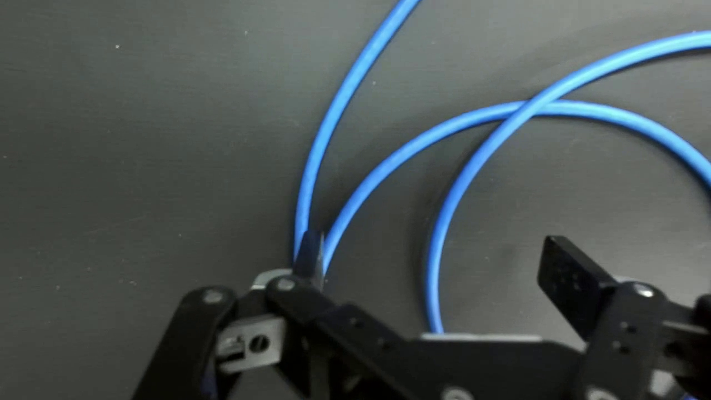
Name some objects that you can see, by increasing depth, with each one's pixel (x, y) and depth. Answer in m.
- blue cable: [395, 19]; 0.158 m
- blue cable: [626, 58]; 0.162 m
- blue cable: [695, 160]; 0.171 m

